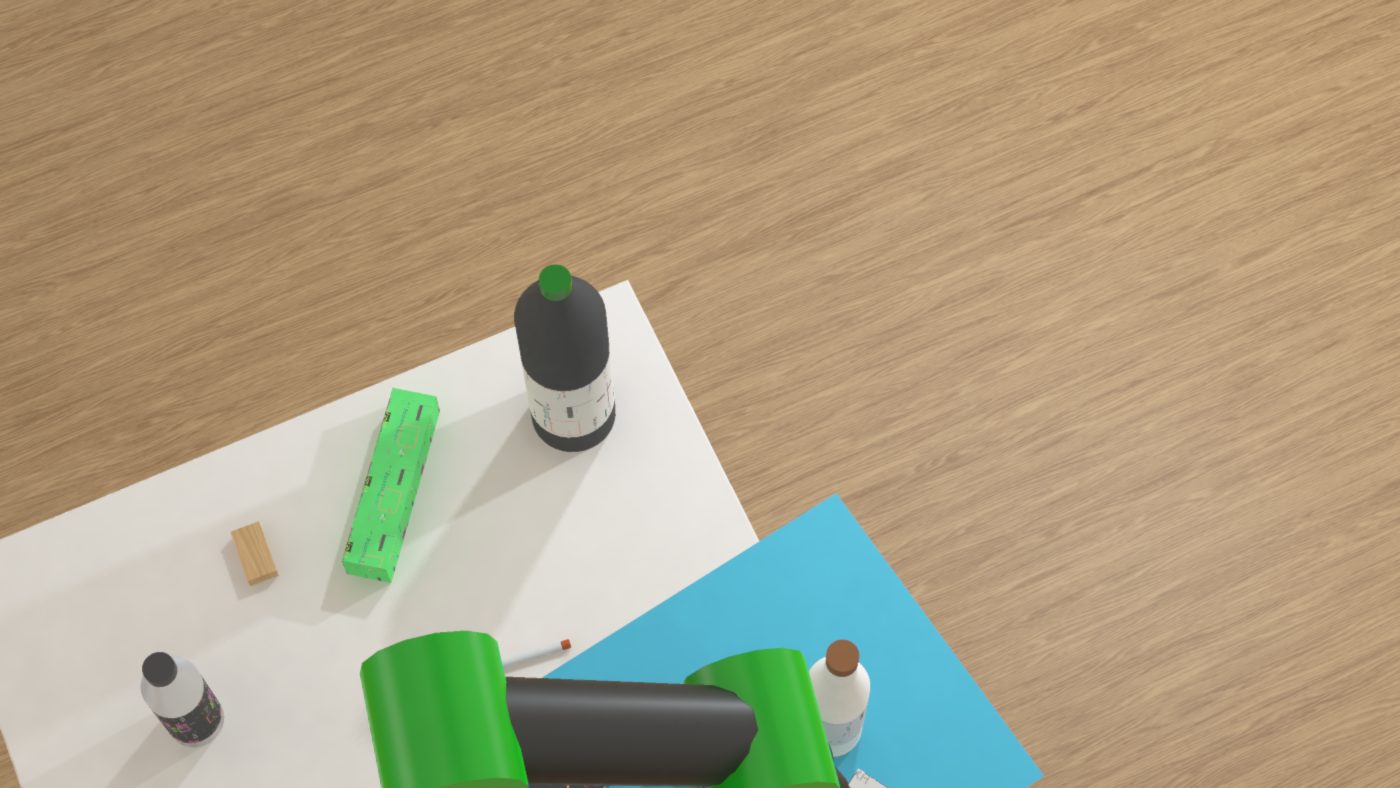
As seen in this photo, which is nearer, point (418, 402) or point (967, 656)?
point (418, 402)

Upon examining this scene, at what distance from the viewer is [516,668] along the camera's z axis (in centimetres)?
234.8

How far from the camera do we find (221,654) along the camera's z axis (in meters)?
2.355

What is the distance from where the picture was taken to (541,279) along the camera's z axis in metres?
2.175

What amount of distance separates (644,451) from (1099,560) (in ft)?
2.911

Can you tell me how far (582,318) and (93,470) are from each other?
3.887ft

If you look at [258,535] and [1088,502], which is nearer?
[258,535]

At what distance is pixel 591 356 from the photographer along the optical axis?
2253mm

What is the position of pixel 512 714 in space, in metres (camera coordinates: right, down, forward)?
(-0.121, 0.206, 1.520)

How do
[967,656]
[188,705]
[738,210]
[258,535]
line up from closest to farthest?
1. [188,705]
2. [258,535]
3. [967,656]
4. [738,210]

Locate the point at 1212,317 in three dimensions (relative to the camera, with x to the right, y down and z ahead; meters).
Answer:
(0.701, -0.105, 3.235)

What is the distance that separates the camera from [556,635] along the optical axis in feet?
7.747

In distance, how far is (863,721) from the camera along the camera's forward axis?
226.6 centimetres

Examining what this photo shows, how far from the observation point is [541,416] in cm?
238.1

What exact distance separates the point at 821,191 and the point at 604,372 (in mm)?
1070

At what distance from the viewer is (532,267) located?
10.737ft

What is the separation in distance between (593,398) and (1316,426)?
124.9 centimetres

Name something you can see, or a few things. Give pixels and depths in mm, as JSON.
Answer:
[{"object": "bottle", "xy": [181, 699], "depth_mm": 2201}]
